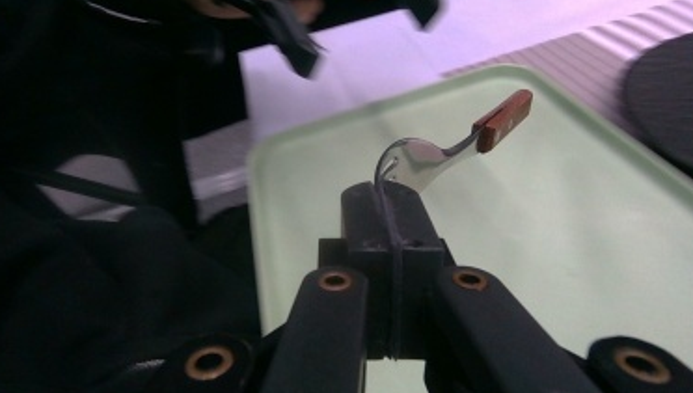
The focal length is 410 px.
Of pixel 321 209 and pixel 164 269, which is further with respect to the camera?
pixel 321 209

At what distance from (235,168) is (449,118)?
1215 mm

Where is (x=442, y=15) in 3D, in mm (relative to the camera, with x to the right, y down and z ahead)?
(119, -224, 500)

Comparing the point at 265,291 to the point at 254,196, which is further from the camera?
the point at 254,196

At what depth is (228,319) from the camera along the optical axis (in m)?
0.258

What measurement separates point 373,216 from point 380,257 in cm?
1.6

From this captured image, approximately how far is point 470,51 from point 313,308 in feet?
1.403

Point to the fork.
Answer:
(440, 157)

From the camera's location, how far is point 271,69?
19.19 inches

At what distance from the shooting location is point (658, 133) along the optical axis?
10.81 inches

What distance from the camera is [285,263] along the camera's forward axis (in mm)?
277

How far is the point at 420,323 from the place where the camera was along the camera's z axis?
8.1 centimetres

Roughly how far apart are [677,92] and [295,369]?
371 millimetres

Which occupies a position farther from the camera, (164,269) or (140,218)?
(140,218)

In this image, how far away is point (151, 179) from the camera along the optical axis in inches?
18.71

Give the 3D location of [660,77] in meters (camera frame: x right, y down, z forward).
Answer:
(0.245, -0.093, 0.317)

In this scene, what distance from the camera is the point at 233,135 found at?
5.254ft

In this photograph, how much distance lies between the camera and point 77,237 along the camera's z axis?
0.296 m
